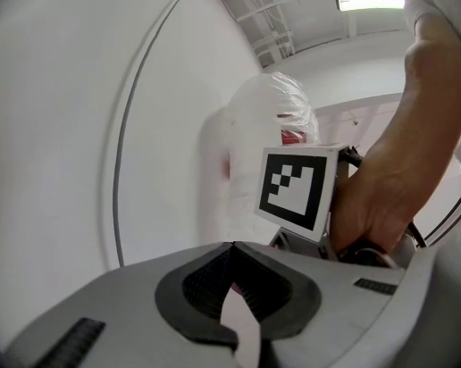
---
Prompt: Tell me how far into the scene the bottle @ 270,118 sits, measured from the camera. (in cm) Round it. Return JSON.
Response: {"answer_cm": 26}

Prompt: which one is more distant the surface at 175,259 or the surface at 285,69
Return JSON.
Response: {"answer": "surface at 285,69"}

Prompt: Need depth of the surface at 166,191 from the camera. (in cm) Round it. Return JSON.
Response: {"answer_cm": 21}

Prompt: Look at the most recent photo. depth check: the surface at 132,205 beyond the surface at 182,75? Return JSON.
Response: {"answer": false}

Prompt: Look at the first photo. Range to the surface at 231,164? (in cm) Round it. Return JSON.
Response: {"answer_cm": 34}

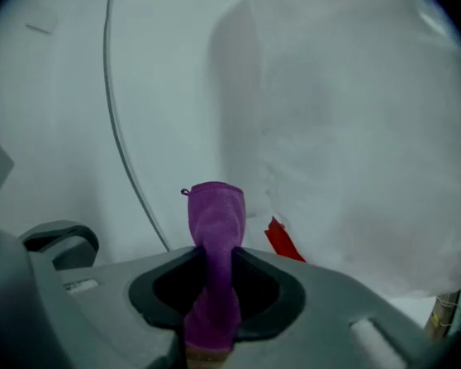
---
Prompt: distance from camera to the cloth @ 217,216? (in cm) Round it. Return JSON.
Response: {"answer_cm": 11}

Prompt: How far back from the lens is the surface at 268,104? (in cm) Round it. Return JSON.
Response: {"answer_cm": 18}

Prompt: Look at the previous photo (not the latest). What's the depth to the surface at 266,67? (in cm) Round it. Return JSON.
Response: {"answer_cm": 191}

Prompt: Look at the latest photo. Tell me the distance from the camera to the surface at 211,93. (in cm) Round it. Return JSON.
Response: {"answer_cm": 17}

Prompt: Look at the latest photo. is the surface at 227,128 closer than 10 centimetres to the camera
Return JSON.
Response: {"answer": false}

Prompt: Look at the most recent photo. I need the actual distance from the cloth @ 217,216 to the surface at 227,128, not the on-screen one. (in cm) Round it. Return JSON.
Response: {"answer_cm": 14}

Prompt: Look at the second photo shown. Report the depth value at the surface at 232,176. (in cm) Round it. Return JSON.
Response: {"answer_cm": 22}

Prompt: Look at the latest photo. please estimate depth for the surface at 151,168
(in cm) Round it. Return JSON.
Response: {"answer_cm": 19}

